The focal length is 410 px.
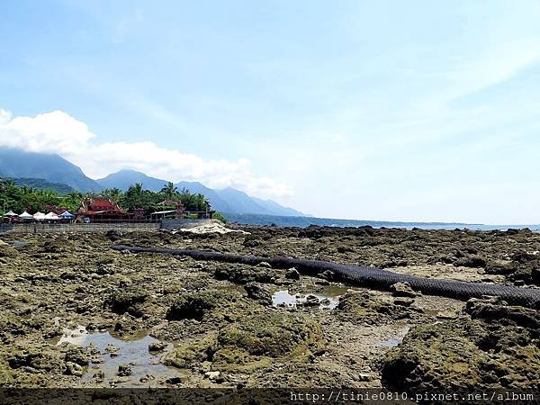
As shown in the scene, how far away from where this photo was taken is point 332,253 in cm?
3219

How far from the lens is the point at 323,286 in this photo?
1934 cm

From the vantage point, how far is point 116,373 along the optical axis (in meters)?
8.70

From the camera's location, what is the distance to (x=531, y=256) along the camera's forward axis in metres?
22.9

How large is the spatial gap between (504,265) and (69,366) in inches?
824

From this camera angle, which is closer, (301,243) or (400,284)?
(400,284)

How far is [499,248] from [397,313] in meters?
21.8

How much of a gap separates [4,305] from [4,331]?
3.34m

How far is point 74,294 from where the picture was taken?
53.7 ft

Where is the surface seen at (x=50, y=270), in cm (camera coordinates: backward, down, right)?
(-2177, 365, -1177)

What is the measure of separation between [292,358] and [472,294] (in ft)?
30.4

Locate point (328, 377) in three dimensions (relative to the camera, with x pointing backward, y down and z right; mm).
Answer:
(-7914, 3419, 1134)

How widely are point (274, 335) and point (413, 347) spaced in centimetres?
310

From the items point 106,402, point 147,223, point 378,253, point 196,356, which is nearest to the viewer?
point 106,402

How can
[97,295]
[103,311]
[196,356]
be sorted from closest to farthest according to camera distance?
[196,356] → [103,311] → [97,295]

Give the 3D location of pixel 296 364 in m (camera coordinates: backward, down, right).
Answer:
(-8.62, 3.44, 0.56)

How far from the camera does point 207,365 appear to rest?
8852 mm

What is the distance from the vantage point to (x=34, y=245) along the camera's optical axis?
3628cm

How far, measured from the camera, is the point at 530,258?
72.8ft

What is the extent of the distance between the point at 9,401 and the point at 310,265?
57.3ft

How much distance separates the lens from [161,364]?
913 cm

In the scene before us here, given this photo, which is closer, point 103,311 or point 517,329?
point 517,329

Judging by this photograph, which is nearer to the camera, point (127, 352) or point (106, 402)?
point (106, 402)
